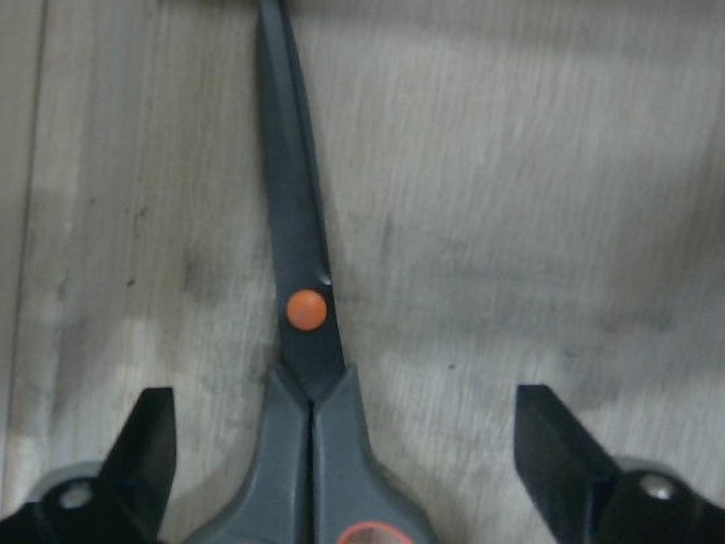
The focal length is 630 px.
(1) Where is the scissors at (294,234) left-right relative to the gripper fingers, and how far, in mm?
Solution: Looks like 12 millimeters left.
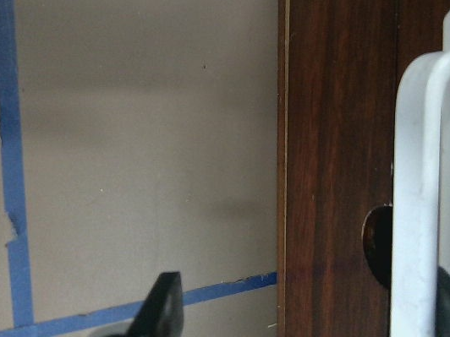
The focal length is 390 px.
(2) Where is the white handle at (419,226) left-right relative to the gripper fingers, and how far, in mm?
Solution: Looks like 34 millimeters right.
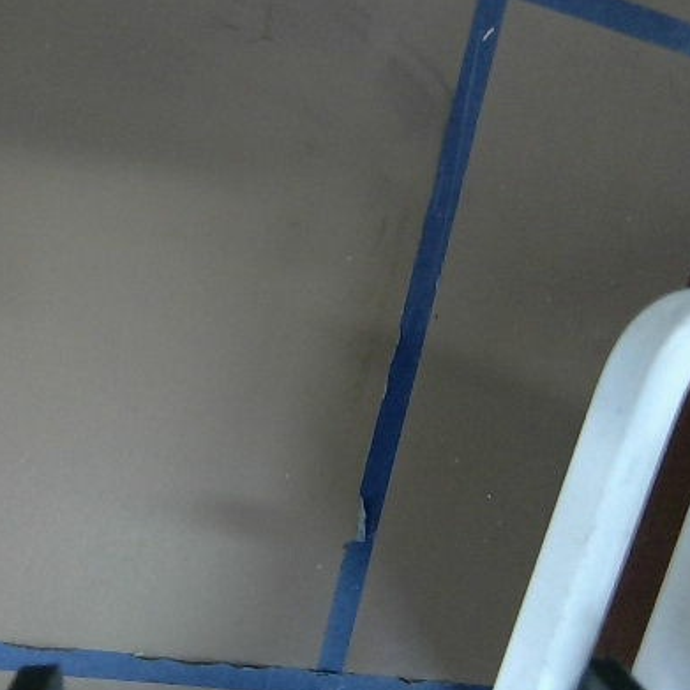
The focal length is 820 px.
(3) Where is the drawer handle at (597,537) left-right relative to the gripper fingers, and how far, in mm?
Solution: Looks like 46 millimeters right.
